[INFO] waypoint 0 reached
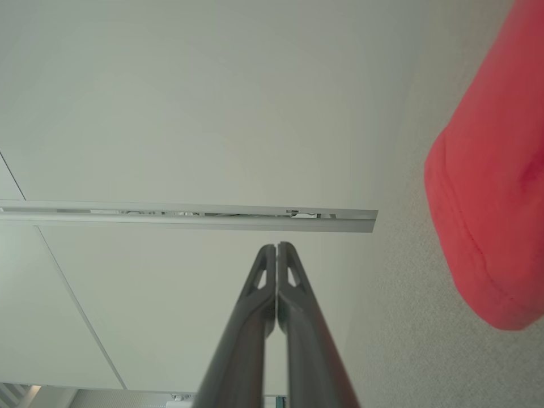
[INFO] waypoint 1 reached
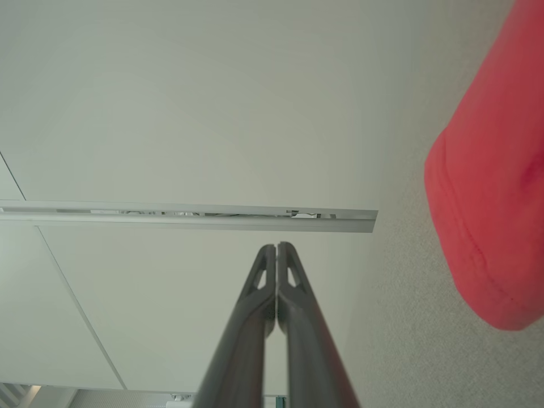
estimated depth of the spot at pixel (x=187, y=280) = 912 millimetres
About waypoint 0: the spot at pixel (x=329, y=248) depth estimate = 806 millimetres
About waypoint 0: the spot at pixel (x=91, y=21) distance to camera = 534 millimetres
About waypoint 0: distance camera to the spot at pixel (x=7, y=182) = 681 millimetres
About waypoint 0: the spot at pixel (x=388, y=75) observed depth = 592 millimetres
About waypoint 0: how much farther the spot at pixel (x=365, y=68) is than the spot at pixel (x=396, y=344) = 265 millimetres
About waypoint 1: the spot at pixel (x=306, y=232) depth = 822 millimetres
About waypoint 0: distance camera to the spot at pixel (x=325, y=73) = 583 millimetres
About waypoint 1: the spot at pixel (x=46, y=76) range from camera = 647 millimetres
